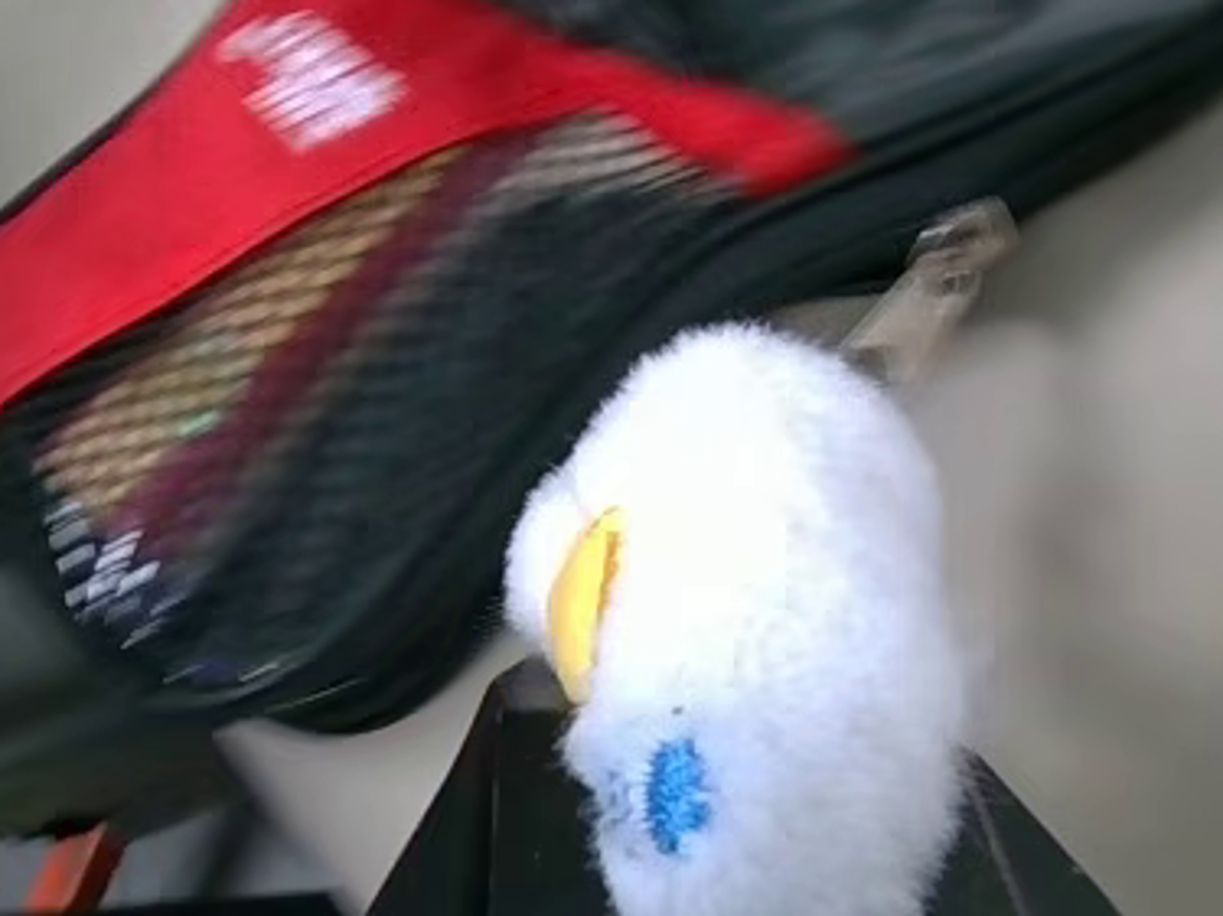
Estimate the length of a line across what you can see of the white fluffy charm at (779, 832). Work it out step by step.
Physical size ≈ 2.0 cm
Endpoints: (598, 858), (960, 808)
Size in the image = √((960 - 598)² + (858 - 808)²) = 365 px
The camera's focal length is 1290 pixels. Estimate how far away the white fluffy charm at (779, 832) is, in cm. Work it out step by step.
Distance = focal length × physical size / size in the image = 1290 × 2.0 / 365 = 7.1 cm
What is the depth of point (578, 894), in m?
0.07
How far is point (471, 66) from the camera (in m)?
0.20
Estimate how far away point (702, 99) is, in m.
0.18
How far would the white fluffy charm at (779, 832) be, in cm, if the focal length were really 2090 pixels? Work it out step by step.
Distance = focal length × physical size / size in the image = 2090 × 2.0 / 365 = 11.5 cm
